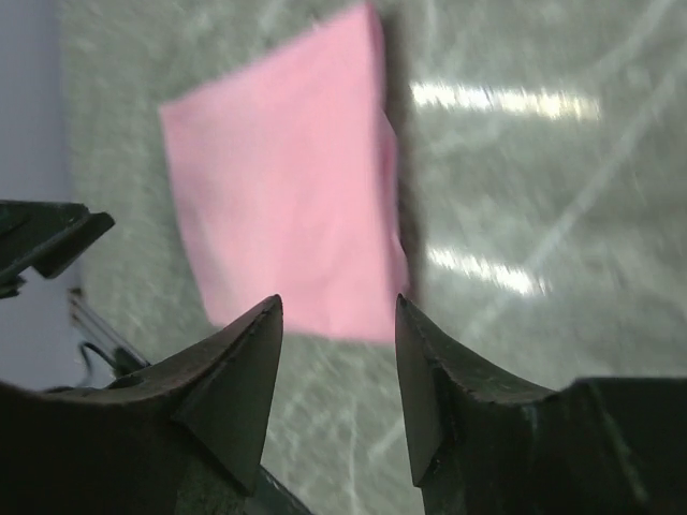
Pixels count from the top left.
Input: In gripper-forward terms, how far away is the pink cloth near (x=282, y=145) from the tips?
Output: Estimated 182 millimeters.
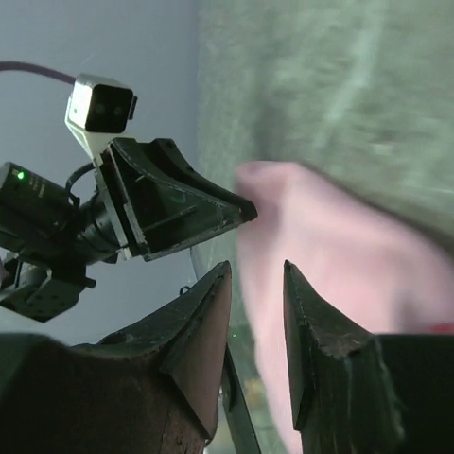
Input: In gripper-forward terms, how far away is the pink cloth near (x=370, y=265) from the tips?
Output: Estimated 18 millimeters.
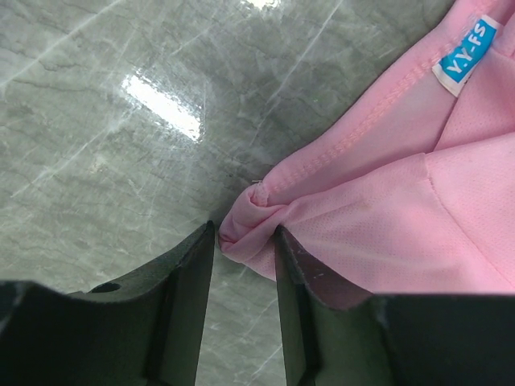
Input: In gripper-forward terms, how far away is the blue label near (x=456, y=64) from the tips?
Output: Estimated 31 millimeters.
